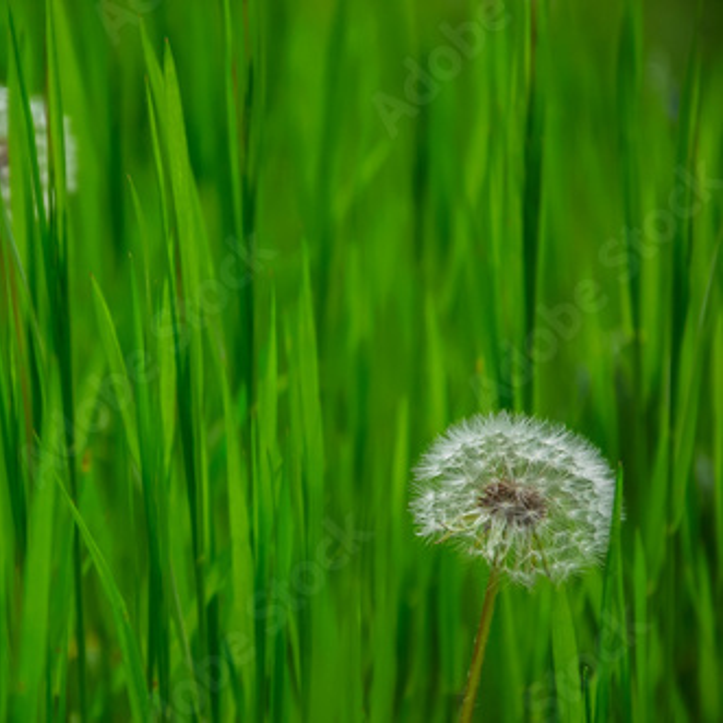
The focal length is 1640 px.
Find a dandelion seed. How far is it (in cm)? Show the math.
Pixel: (516, 496)
Edges: (418, 466), (608, 525)
Span in the image = sqrt((608 - 418)^2 + (525 - 466)^2) = 199 px
Actual span ≈ 4.4 cm
Depth = focal length * actual span / span in the image = 1640 * 4.4 / 199 = 36.3 cm
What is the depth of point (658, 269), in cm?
43.8
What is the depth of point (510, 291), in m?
0.409
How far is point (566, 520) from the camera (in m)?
0.360
